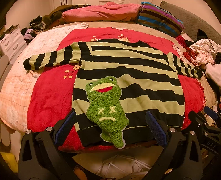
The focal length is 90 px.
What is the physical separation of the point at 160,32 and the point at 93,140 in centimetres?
109.9

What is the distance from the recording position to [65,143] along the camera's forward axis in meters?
0.170

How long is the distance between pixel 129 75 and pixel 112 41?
0.254 m

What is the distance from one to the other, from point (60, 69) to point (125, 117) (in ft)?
0.959

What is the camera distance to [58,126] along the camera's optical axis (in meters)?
0.074

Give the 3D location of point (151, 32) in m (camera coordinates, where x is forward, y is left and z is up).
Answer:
(0.617, -0.390, 0.527)

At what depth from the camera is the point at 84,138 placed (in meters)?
0.182

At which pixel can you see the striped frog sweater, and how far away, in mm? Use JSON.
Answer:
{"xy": [128, 77], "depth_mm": 261}

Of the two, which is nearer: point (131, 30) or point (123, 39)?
point (123, 39)

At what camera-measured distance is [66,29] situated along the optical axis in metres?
0.565

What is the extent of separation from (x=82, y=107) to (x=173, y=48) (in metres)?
0.735

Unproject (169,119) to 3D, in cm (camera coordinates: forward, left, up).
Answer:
(20.4, -18.5, -9.9)

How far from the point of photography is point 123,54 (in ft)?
1.154

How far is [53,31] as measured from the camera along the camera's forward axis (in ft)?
1.884

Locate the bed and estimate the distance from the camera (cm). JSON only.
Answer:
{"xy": [45, 41], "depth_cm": 45.3}

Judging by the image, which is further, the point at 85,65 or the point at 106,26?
the point at 106,26

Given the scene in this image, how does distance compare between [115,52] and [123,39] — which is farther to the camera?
[123,39]

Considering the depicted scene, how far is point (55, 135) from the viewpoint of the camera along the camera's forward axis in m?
0.062

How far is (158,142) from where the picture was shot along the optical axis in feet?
0.224
